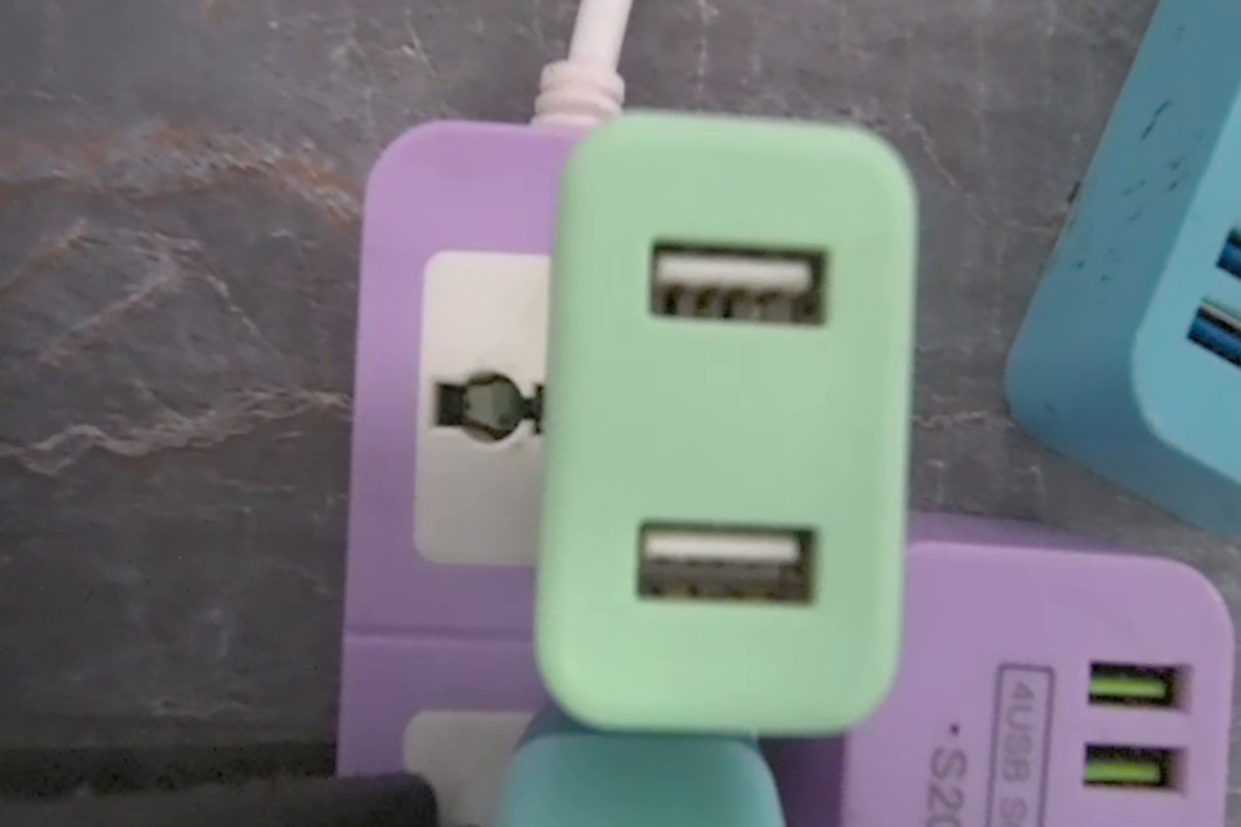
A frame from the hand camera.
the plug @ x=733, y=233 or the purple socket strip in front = plug
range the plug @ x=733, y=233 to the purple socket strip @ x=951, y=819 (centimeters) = 8
